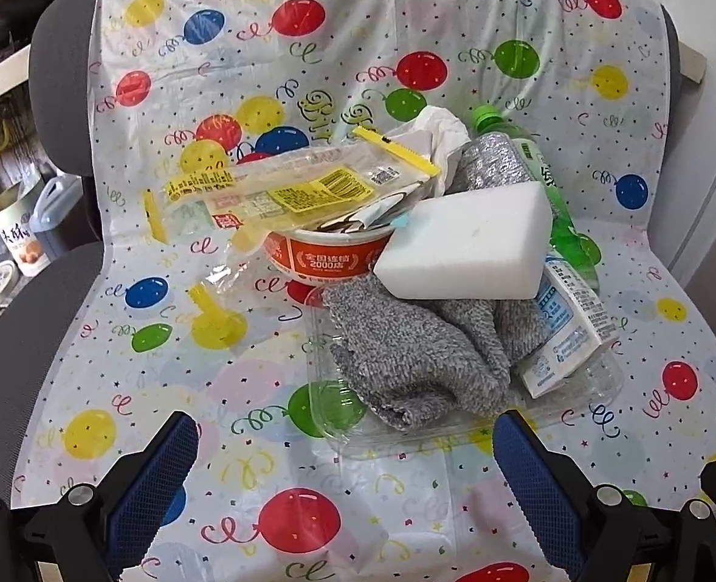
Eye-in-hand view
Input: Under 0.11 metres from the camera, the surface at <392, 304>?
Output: no
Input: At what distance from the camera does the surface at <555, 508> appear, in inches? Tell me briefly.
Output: From the lens, the surface at <555, 508> is about 2.6 inches away.
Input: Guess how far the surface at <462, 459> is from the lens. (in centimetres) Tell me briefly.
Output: Measured from the camera, the surface at <462, 459> is 21.2 centimetres away.
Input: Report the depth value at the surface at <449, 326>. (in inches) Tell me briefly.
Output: The surface at <449, 326> lies at roughly 8.5 inches from the camera.
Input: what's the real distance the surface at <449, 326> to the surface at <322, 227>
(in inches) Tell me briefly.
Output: Going straight from the surface at <449, 326> to the surface at <322, 227> covers 4.3 inches.
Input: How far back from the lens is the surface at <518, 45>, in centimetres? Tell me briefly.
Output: From the viewpoint of this photo, the surface at <518, 45> is 29.8 centimetres away.
